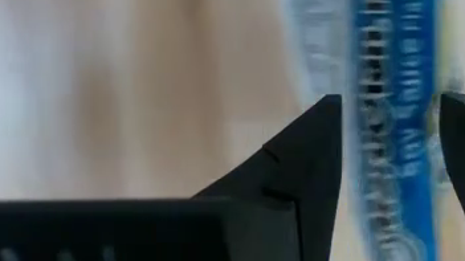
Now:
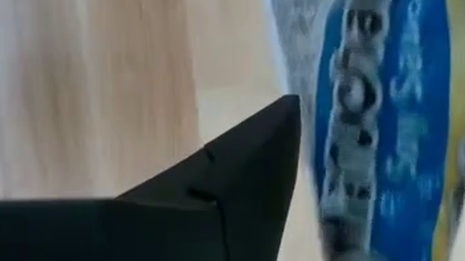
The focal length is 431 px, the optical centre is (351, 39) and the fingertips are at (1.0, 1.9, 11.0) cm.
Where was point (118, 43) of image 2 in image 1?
[154, 76]
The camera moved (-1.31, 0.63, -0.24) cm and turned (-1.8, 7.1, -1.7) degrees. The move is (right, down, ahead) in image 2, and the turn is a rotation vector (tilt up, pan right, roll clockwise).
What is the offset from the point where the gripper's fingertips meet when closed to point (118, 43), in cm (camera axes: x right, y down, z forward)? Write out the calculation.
Match in image 1: (154, 76)
Lens distortion: small
With the camera's turn undone = (154, 76) rotated by (1.8, -7.1, 1.7) degrees = (85, 57)
Disparity in x = 85 - 118 = -33 px
Pixels from centre = 85 - 351 = -266 px
Depth = (focal length * move right - pixels from centre * move ahead) / disparity = (431 * (-1.31) - (-266) * (-0.24)) / (-33) = (-564.61 - 63.84) / (-33) = -628.45 / (-33) = 19.0 cm
Right of the camera = (x - centre x) * depth / focal length = (118 - 351) * 19.0 / 431 = -10.3 cm
Down from the camera = (y - centre y) * depth / focal length = (43 - 39) * 19.0 / 431 = 0.2 cm
From the fingertips = (right, down, depth) - fingertips = (-10.3, 0.2, 19.0) - (1.0, 1.9, 11.0) = (-11.3, -1.7, 8.0) cm
If I closed now, would that point be between the fingertips? no
